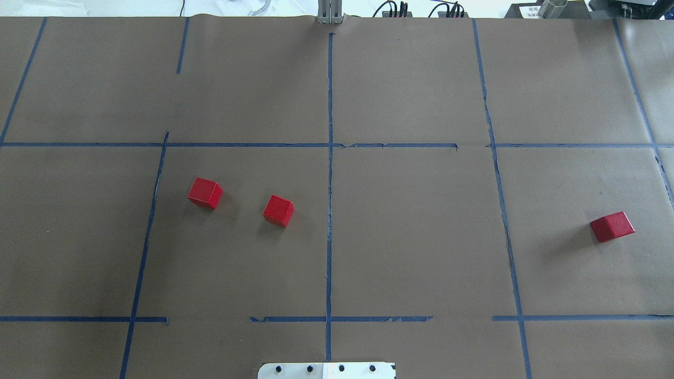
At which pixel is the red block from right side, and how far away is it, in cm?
(610, 228), 78.3 cm
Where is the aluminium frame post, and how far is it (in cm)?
(329, 11), 98.9 cm
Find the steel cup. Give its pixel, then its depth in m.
(549, 9), 1.074 m
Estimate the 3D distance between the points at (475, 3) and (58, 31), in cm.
124.8
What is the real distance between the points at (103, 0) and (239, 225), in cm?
95.9
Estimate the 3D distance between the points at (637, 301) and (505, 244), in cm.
28.7
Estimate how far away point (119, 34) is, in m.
1.022
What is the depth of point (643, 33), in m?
1.028
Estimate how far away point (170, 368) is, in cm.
71.8
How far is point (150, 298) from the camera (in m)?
0.767
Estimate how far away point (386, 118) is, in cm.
93.0
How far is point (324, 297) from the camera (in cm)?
77.3
